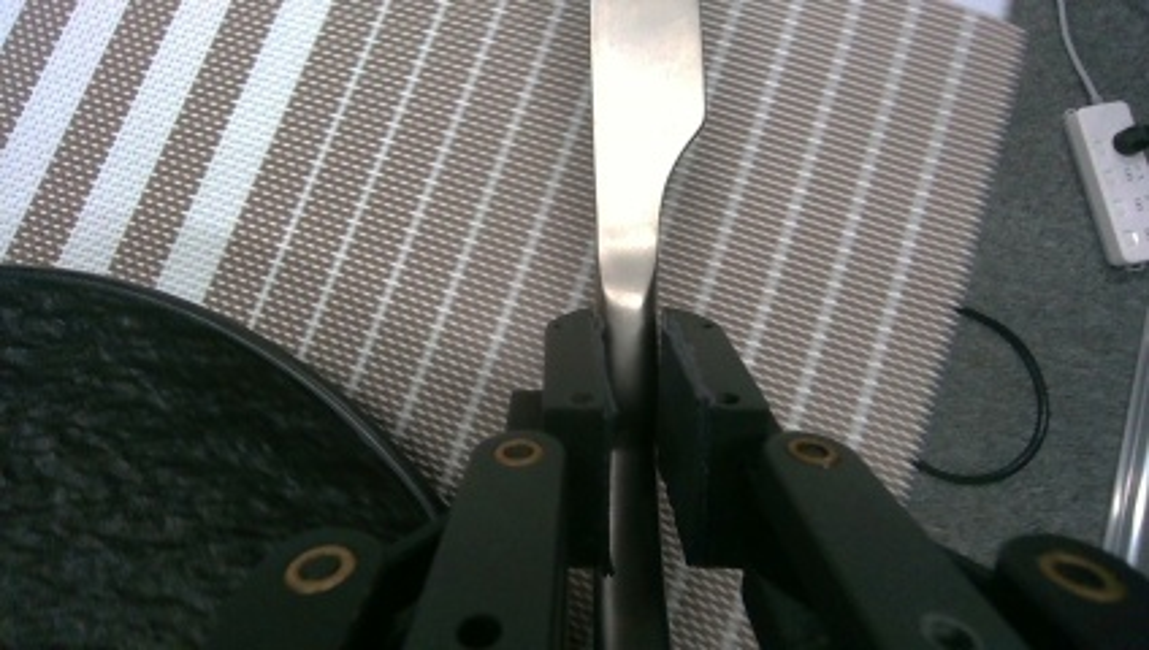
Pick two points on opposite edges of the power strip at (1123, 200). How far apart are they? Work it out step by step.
Physical span ~ 13.9 cm
Endpoints: (1094, 107), (1143, 261)
Apparent span = sqrt((1143 - 1094)**2 + (261 - 107)**2) = 162 px
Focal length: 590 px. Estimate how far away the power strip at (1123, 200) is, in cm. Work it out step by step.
Distance from the camera = focal length * physical span / apparent span = 590 * 13.9 / 162 = 50.6 cm
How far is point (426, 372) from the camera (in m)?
0.124
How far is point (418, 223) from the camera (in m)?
0.129
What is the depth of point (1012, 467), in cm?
48.8
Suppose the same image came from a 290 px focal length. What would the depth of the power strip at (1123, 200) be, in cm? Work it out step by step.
Distance from the camera = focal length * physical span / apparent span = 290 * 13.9 / 162 = 24.9 cm
